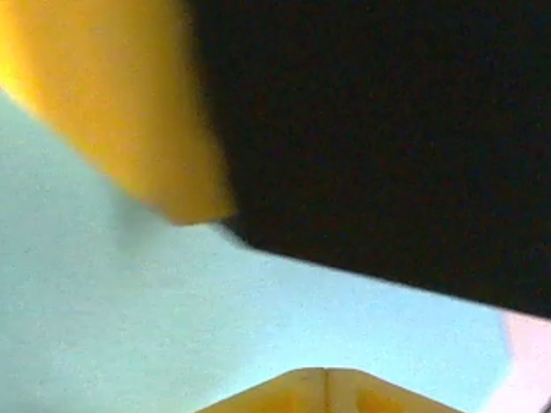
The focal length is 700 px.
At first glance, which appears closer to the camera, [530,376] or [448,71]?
[448,71]

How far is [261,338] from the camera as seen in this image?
0.11 meters

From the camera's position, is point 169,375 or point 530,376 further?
point 530,376

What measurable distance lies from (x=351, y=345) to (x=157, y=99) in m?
0.09

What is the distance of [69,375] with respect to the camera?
9.0 centimetres

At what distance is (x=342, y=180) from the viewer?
0.165 feet

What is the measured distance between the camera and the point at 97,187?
0.09 meters

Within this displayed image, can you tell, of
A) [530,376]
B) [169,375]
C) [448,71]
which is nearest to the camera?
[448,71]

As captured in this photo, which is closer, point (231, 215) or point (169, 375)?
point (231, 215)

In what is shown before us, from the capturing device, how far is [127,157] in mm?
55

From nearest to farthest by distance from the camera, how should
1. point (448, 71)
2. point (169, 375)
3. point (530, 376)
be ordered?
point (448, 71), point (169, 375), point (530, 376)

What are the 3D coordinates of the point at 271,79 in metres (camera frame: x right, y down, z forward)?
(0.000, -0.009, 0.047)

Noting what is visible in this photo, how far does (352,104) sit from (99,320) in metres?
0.06

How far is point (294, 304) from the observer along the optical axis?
0.375 ft

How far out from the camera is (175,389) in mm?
101

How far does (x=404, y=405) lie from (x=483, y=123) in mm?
45

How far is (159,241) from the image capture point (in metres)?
0.10

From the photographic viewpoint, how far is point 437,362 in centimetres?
14.5

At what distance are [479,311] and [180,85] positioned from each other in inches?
4.74

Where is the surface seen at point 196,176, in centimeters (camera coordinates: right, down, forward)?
(-0.6, -0.2, 5.3)

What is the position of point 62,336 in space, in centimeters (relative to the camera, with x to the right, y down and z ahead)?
(-2.6, 1.6, 8.8)

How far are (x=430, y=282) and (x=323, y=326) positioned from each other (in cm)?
6.8
